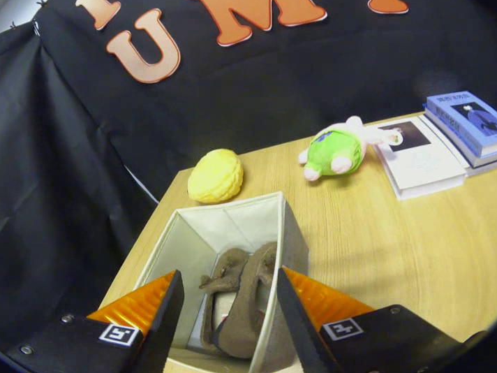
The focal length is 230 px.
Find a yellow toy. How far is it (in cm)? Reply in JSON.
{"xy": [216, 177], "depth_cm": 58.5}
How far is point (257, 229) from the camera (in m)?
0.348
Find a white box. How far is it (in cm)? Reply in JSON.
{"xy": [250, 223], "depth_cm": 34.2}
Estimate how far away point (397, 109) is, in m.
0.579
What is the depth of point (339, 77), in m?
0.586
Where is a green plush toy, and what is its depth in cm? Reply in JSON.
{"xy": [331, 156], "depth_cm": 42.1}
